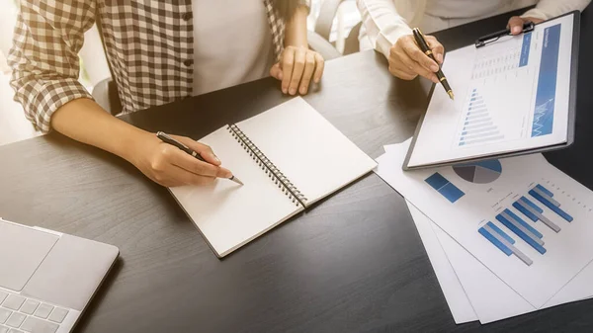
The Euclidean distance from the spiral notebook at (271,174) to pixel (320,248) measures 129 millimetres.
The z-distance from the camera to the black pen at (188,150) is 745 millimetres.
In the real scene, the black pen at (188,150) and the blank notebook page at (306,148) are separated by 166 millimetres, point to point.
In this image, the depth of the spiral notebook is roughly 771 millimetres.
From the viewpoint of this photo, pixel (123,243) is 702 millimetres away.
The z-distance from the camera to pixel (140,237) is 708 millimetres.
